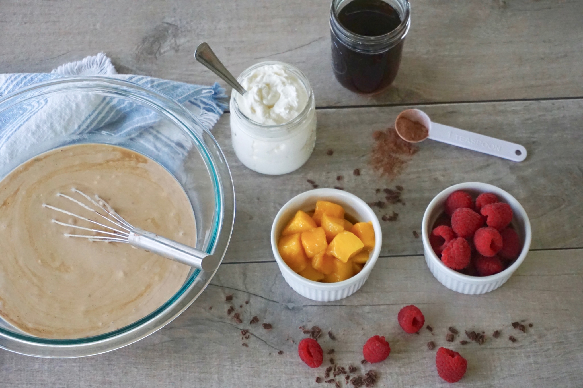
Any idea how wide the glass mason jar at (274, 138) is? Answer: 2.7in
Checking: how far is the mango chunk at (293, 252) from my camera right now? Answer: 25.8in
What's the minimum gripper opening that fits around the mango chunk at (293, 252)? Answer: 0.7in
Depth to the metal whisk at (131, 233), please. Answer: 24.0in
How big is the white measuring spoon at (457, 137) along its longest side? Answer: 4.5in
